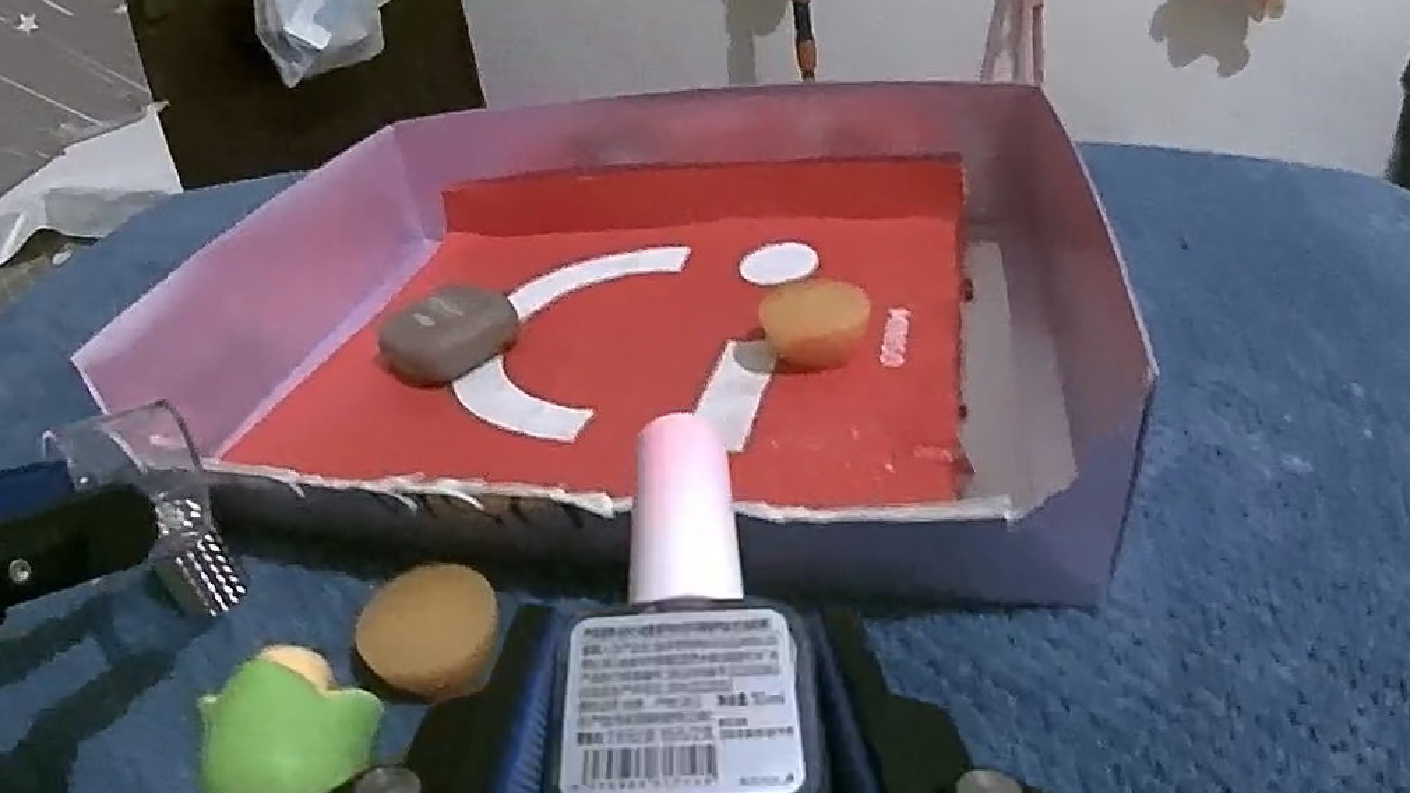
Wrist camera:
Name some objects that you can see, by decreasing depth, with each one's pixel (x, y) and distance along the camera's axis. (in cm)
- brown round cookie: [809, 324]; 28.1 cm
- purple cardboard box: [1058, 369]; 26.7 cm
- brown round cookie: [430, 631]; 19.8 cm

